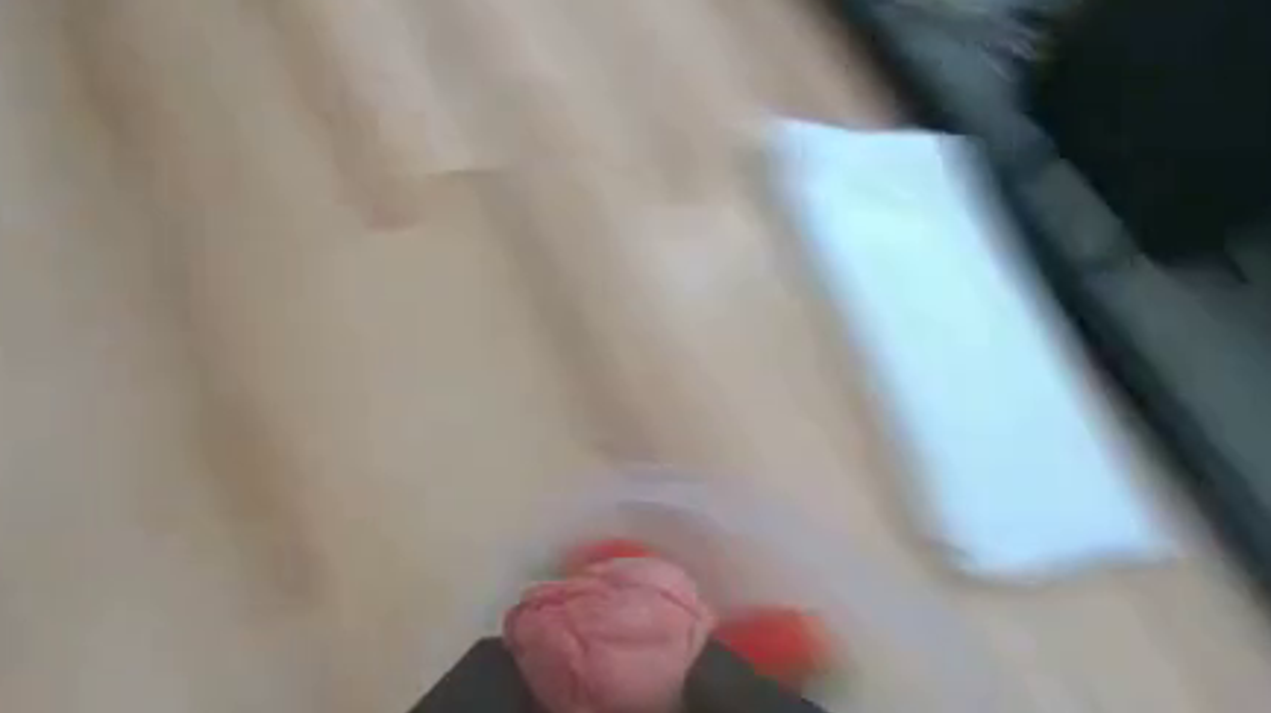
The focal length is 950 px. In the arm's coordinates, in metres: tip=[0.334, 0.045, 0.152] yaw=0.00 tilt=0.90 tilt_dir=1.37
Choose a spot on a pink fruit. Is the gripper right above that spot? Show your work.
Pink fruit: pixel (606, 670)
Going straight down, the gripper lands at: (603, 662)
Gap right in the picture: about -0.004 m
Gap up in the picture: about -0.005 m
Picture right, in the arm's axes = (cos(yaw), sin(yaw)) = (cos(0.00), sin(0.00)) = (1.000, 0.000)
Picture up, in the arm's axes = (-sin(yaw), cos(yaw)) = (0.000, 1.000)
Move = gap right * picture right + gap up * picture up = -0.004 * (1.000, 0.000) + (-0.005) * (0.000, 1.000) = (-0.004, -0.005) m
New position = tip + move = (0.334, 0.045) + (-0.004, -0.005) = (0.330, 0.040) m
Length of the move = sqrt((-0.004)^2 + (-0.005)^2) = 0.006 m
Lined up (within 0.02 m)? 0.006 < 0.02, so yes
